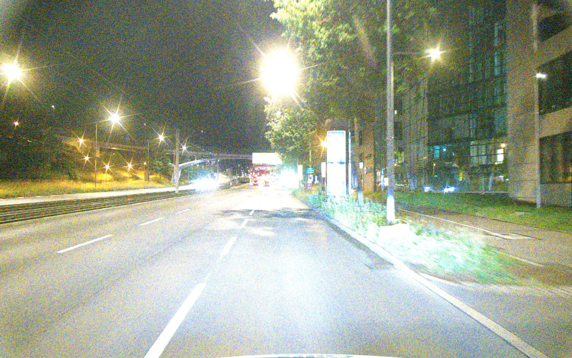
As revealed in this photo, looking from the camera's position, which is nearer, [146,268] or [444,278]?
[444,278]

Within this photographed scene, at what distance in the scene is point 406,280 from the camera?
751 cm

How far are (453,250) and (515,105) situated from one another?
69.9 feet

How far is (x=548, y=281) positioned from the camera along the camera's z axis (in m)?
6.91

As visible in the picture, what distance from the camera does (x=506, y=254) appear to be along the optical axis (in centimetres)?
893

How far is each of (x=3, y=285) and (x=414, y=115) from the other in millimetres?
67096

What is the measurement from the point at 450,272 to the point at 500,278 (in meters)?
0.84

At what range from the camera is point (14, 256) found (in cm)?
891

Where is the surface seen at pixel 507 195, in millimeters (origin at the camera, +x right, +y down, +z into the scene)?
(12403, 1057, 27529)

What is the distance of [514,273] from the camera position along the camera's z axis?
752 cm

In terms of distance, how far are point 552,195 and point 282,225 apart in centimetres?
1453

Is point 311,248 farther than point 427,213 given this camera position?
No

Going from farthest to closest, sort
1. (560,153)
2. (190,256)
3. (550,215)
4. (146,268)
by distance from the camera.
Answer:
1. (560,153)
2. (550,215)
3. (190,256)
4. (146,268)

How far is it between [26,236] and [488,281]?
10.4 m

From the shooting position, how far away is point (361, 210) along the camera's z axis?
712 inches

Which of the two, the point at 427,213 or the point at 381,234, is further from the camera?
the point at 427,213

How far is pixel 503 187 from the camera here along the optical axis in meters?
33.0

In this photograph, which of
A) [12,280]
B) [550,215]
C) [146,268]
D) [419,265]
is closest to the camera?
[12,280]

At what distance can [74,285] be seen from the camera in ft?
21.8

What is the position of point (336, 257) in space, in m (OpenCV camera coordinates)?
(0.93, 1.55, 9.65)

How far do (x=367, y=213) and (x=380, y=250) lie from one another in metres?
6.69

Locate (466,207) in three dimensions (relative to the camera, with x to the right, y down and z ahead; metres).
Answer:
(7.93, 1.36, 21.64)

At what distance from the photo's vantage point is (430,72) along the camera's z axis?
63.3 feet
